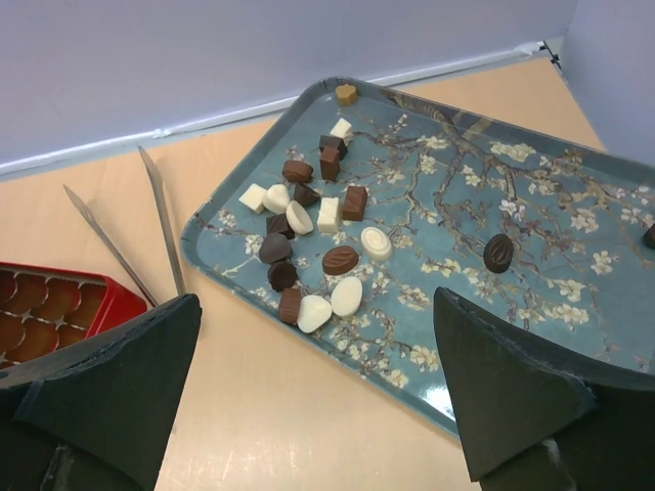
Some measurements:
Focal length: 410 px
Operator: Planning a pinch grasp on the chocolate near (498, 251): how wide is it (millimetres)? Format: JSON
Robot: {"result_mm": 24}
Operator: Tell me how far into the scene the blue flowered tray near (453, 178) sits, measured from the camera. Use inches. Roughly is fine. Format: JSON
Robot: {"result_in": 17}
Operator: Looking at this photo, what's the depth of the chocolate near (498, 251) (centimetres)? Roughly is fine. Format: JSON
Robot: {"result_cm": 36}
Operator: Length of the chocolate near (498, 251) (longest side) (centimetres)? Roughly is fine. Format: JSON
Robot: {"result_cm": 4}
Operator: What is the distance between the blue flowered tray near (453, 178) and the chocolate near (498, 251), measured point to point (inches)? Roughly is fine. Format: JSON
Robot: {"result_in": 4}
